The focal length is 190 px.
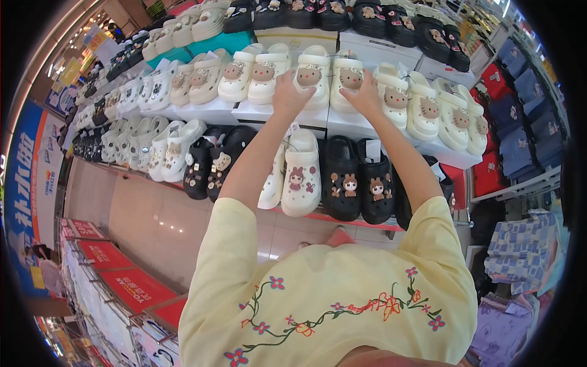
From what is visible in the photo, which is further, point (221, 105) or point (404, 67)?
point (221, 105)

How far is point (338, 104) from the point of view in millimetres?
473

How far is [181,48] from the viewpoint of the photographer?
56.7cm

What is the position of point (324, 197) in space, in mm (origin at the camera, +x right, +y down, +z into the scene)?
(102, 41, 504)

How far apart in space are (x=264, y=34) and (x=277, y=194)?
56.8 centimetres

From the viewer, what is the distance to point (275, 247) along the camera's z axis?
1.331 meters

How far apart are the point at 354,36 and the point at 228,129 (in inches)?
20.77

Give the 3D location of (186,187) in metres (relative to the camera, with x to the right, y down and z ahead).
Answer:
(-0.317, 0.018, 0.530)

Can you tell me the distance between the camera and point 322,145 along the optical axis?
23.89 inches

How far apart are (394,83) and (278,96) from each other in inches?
12.02

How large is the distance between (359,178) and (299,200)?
16.6 cm

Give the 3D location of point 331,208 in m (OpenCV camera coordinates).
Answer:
(0.118, 0.069, 0.489)

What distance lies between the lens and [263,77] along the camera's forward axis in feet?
1.485

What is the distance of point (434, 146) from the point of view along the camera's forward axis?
0.427 meters

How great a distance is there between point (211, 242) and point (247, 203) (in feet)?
0.339

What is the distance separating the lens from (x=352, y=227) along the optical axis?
4.243 ft

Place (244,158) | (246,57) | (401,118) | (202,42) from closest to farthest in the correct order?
1. (244,158)
2. (401,118)
3. (246,57)
4. (202,42)

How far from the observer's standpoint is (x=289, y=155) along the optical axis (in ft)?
1.593

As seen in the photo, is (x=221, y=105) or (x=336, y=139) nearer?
(x=336, y=139)

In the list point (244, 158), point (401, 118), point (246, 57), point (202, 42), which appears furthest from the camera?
point (202, 42)

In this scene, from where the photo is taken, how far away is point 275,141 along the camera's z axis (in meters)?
0.348

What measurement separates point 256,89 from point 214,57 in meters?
0.244

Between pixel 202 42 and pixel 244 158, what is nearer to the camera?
pixel 244 158
